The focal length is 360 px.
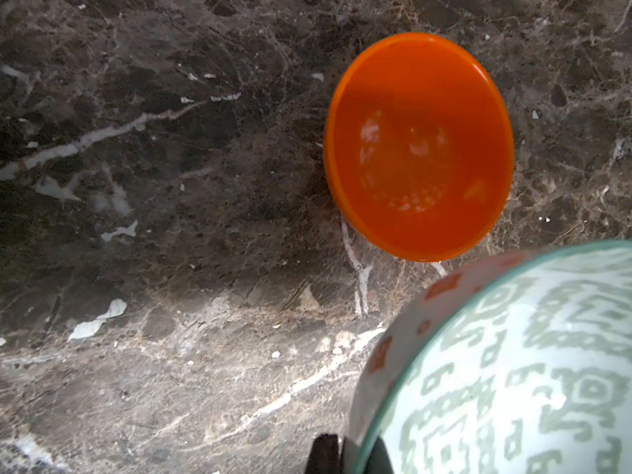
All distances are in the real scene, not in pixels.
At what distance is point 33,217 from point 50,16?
0.10m

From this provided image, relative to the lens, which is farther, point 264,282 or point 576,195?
point 576,195

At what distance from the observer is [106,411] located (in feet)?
0.66

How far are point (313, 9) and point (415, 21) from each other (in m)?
0.07

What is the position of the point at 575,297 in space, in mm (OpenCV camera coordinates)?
(79, 17, 102)

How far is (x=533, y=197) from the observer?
10.79 inches

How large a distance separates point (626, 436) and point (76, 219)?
0.25 m

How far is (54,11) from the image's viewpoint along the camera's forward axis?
19.8cm

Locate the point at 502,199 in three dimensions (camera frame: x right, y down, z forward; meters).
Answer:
(0.106, -0.020, 0.195)

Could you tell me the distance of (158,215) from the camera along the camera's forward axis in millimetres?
209

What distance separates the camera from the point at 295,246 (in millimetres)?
227

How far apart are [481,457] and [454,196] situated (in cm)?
13.7

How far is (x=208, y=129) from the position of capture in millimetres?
215

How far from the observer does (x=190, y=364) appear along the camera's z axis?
0.21 metres

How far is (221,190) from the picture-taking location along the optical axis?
21.7cm

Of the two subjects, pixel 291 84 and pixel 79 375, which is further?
pixel 291 84

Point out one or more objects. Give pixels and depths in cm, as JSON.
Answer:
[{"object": "pale green patterned bowl", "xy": [556, 426], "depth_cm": 12.0}, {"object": "plain orange bowl", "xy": [417, 145], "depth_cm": 22.6}]

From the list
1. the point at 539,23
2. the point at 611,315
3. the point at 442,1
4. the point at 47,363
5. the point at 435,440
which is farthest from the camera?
the point at 539,23
